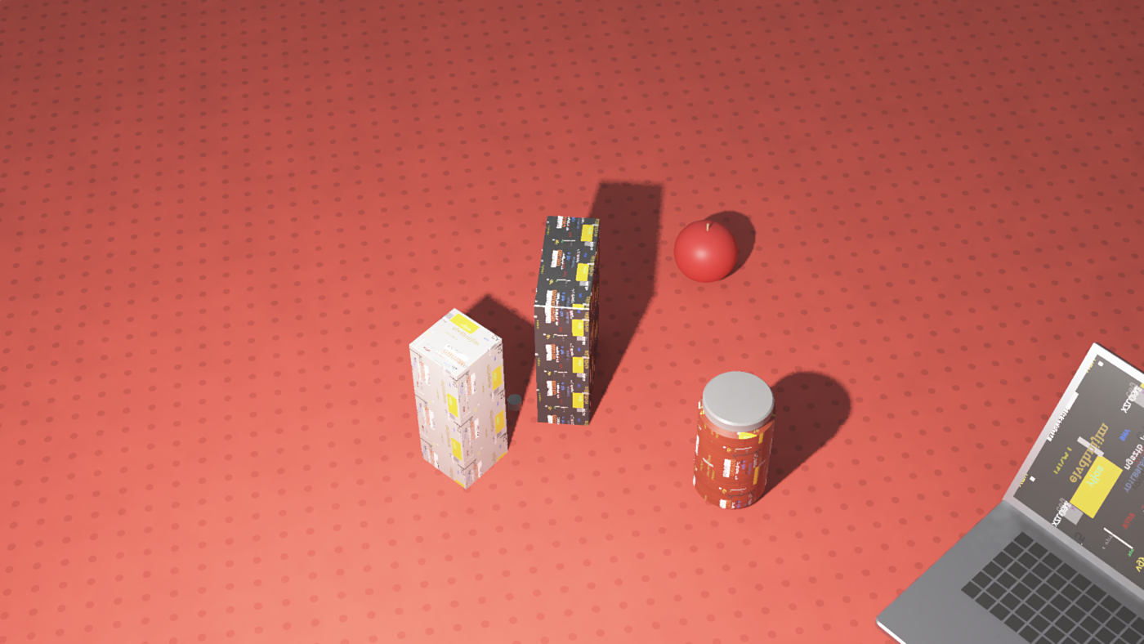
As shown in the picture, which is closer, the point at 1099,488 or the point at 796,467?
the point at 1099,488

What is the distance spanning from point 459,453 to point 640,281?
1.306 ft

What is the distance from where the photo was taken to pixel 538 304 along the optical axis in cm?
176.9

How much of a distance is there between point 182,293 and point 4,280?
0.777ft

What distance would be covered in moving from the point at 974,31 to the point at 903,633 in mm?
1089

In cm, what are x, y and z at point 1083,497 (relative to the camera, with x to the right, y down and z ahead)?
(56.3, 19.3, 176.3)

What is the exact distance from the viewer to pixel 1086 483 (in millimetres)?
1760

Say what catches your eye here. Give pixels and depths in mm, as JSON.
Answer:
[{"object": "jar", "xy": [734, 440], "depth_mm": 1733}]

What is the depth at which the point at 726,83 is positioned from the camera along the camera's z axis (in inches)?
92.44

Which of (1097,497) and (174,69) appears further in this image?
(174,69)

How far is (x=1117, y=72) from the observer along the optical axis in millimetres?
2362

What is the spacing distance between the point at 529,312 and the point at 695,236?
232 mm

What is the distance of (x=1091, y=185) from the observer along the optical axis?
2.20m

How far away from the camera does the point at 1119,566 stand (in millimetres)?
1746

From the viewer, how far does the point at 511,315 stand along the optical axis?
2037 mm

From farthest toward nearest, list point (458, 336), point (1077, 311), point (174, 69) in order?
point (174, 69), point (1077, 311), point (458, 336)

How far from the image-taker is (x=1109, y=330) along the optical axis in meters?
2.02

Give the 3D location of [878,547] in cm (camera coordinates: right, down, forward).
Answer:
(34.4, 25.2, 179.6)
